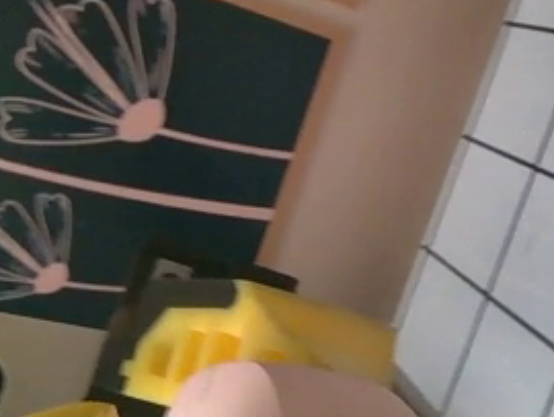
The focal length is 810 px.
Input: In this picture, how far from the camera is point column 185, row 307? Measure in millimetres. A rough figure will do.
Output: 172 mm.
Input: In this picture, how far from the camera is point column 407, row 323? Measure in millimetres. A rough figure will do.
Output: 687 mm.
Input: In this picture, how far from the camera is point column 493, row 407? Measure in millimetres. A rough figure will do.
Output: 558 mm.
Input: In this picture, how far from the camera is point column 222, row 136? Measure in millimetres. A rough figure will do.
Output: 695 mm.
